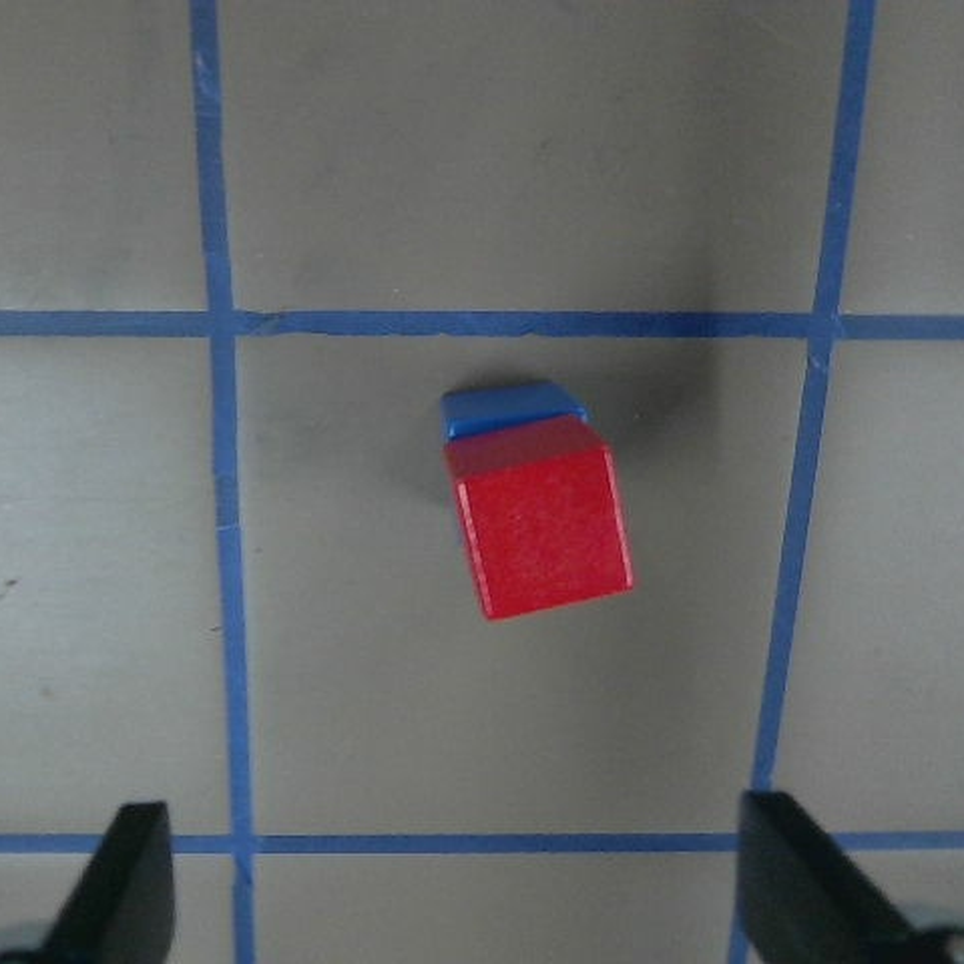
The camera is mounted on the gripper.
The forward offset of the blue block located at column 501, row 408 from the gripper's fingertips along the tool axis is 19 centimetres.
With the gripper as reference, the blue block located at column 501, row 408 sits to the right.
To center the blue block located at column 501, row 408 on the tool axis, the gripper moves 3 centimetres right and 7 centimetres up.
